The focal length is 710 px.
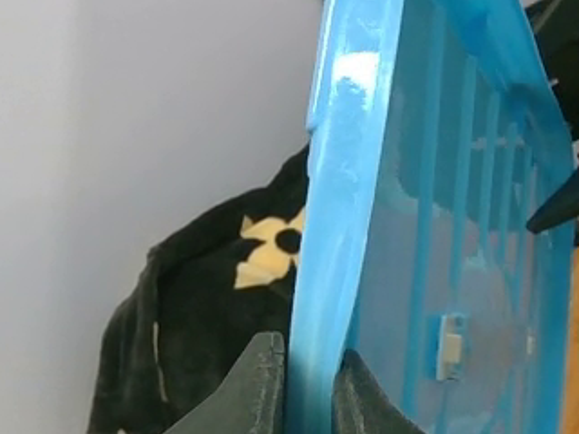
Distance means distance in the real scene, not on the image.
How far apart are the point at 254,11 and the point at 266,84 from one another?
0.307 feet

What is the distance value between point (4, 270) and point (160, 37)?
32.3 cm

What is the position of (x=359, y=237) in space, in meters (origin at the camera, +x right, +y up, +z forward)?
(0.013, -0.004, 0.129)

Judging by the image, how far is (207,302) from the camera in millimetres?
674

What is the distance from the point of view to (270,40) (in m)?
0.942

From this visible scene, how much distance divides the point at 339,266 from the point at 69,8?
72.2 cm

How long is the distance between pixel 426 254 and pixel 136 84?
2.181ft

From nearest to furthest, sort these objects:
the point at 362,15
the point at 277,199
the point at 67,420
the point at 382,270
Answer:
the point at 362,15, the point at 382,270, the point at 67,420, the point at 277,199

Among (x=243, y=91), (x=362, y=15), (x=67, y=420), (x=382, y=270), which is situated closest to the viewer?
(x=362, y=15)

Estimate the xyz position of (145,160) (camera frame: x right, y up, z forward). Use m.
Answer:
(-0.160, 0.062, 0.804)

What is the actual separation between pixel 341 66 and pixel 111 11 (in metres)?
0.715

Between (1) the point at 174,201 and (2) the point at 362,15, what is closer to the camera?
(2) the point at 362,15

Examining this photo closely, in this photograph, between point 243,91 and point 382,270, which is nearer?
point 382,270

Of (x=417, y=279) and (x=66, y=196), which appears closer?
(x=417, y=279)

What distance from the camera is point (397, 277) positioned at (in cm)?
18.0

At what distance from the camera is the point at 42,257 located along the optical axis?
714mm

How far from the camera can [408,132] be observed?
18.7cm

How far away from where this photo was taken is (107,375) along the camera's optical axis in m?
0.657

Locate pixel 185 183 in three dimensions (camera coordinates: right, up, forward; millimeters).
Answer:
(-120, 38, 832)

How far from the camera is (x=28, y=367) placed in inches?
27.06

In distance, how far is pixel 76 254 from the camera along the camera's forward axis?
0.736 metres

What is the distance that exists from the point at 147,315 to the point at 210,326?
59 mm

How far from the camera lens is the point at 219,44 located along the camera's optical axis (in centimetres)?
89.1
